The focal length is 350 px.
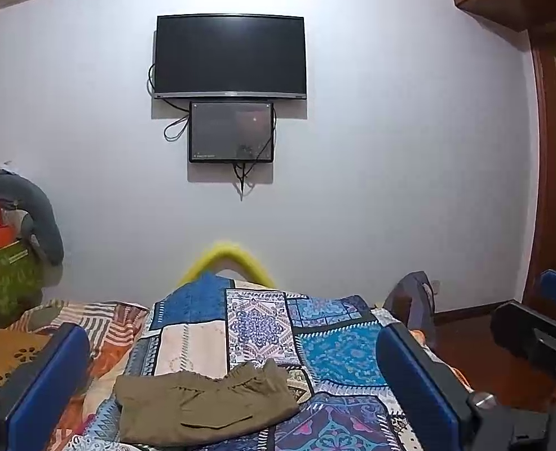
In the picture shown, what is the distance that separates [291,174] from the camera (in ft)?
5.596

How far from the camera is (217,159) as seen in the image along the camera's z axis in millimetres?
1567

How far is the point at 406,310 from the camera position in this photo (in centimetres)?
121.0

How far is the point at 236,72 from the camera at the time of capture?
150.8cm

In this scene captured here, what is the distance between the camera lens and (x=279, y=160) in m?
1.684

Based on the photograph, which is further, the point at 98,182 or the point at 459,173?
the point at 459,173

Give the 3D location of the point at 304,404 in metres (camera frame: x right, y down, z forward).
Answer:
(0.053, 0.305, 0.535)

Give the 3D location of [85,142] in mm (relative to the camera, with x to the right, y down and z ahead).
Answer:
(-951, -422, 1502)

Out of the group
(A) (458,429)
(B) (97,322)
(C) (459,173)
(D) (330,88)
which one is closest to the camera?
(A) (458,429)

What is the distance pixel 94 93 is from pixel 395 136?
1.588 metres

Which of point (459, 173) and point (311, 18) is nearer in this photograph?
point (311, 18)

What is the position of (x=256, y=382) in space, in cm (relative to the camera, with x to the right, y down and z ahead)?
(-3.2, 28.5, 58.5)

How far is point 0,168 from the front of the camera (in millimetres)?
1262

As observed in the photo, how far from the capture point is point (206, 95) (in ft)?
4.935

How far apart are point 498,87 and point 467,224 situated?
954mm

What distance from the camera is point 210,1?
4.858ft

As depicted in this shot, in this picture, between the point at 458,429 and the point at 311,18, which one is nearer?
the point at 458,429

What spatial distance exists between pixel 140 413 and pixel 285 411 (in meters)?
0.249

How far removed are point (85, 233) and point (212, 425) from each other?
4.703 ft

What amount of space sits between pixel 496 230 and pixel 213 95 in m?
1.945

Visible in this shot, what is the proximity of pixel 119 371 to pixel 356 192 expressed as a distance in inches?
56.03

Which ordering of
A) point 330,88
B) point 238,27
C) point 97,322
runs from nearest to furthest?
point 97,322 < point 238,27 < point 330,88

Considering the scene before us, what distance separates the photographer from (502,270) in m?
2.076
